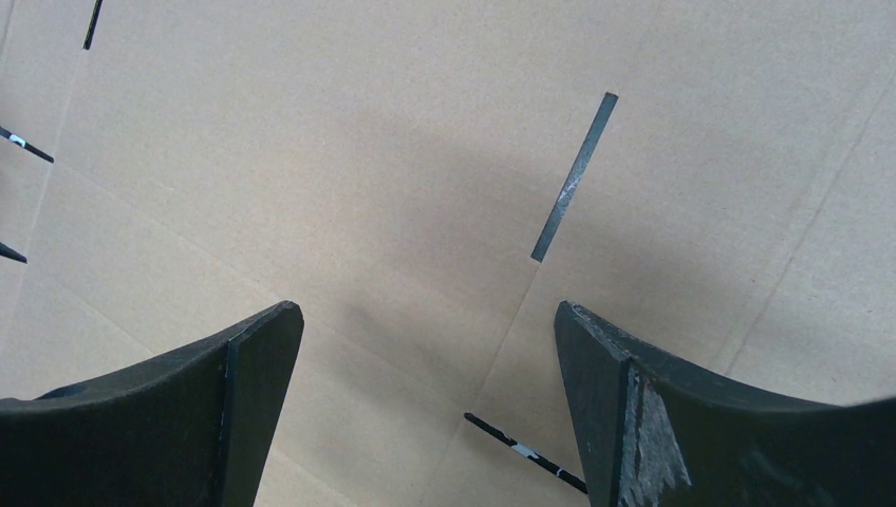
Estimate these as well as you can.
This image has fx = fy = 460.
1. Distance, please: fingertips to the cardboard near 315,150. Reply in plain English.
3.4 inches, roughly.
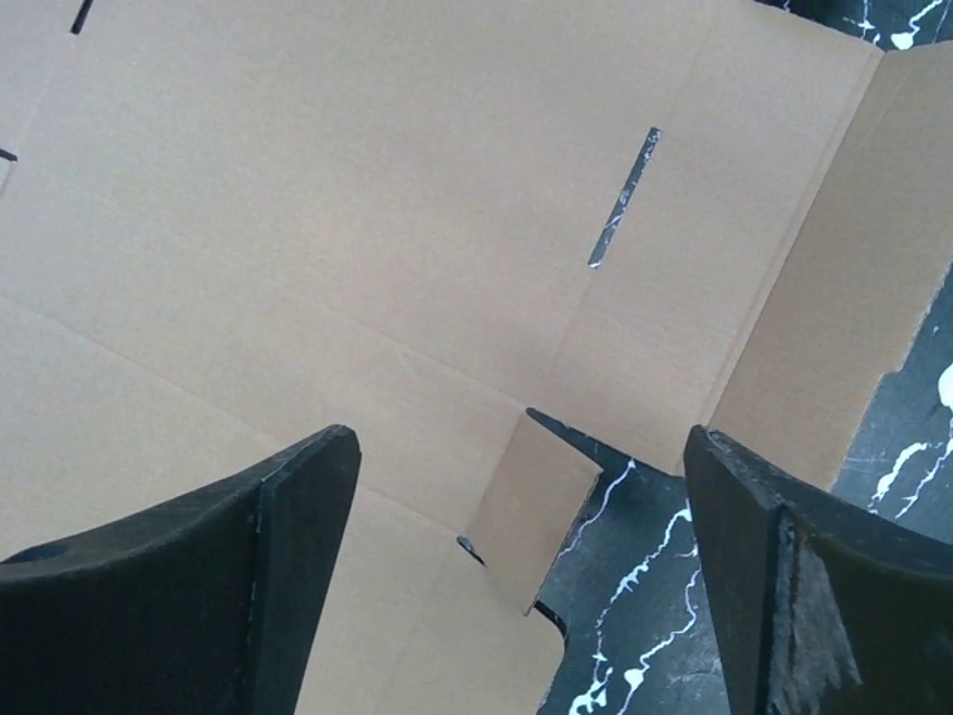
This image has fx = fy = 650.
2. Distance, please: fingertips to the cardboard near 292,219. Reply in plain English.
6.8 inches, roughly.
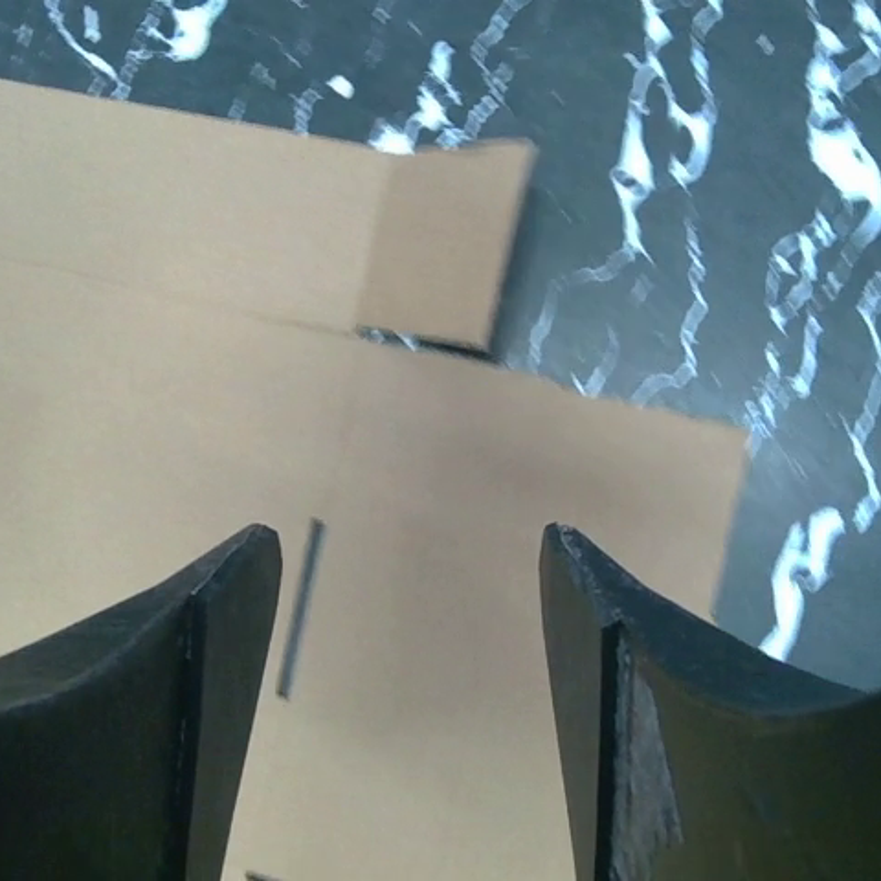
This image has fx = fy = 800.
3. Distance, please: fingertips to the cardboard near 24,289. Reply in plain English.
7.7 inches, roughly.
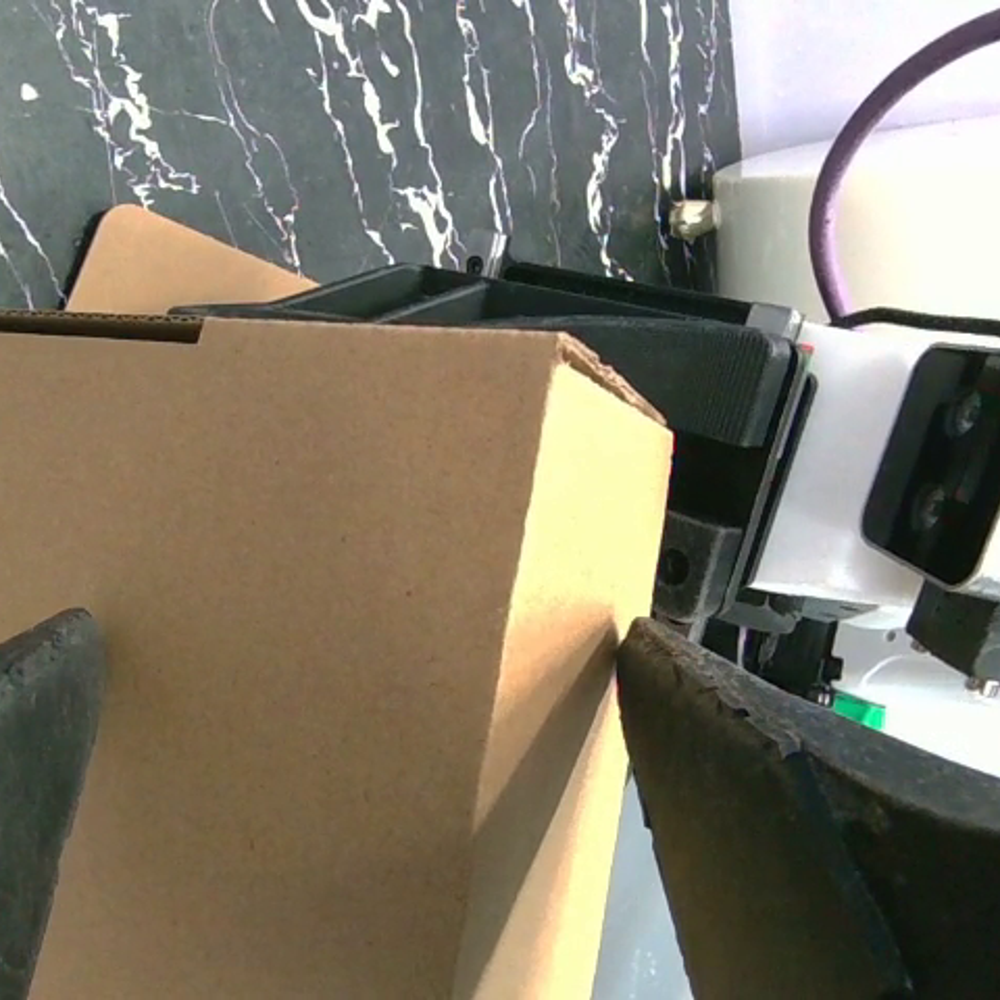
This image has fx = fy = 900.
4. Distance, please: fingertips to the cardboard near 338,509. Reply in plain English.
1.2 inches, roughly.
